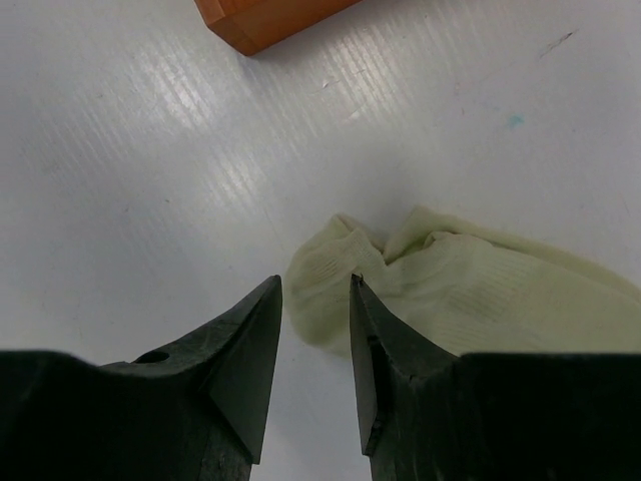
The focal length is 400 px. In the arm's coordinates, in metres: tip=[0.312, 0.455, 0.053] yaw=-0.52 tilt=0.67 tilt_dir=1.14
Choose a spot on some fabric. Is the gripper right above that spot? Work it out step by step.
Fabric: pixel (479, 290)
Spot straight below the gripper: (320, 270)
Error right in the picture: about 0.068 m
Error up in the picture: about -0.007 m
Picture right, in the arm's axes = (cos(yaw), sin(yaw)) = (cos(-0.52), sin(-0.52)) = (0.868, -0.497)
Picture up, in the arm's axes = (-sin(yaw), cos(yaw)) = (0.497, 0.868)
Move = error right * picture right + error up * picture up = 0.068 * (0.868, -0.497) + (-0.007) * (0.497, 0.868) = (0.056, -0.040) m
New position = tip + move = (0.312, 0.455) + (0.056, -0.040) = (0.368, 0.415) m
Length of the move = sqrt(0.056^2 + (-0.040)^2) = 0.069 m
Lined up (within 0.02 m)? 0.069 >= 0.02, so no
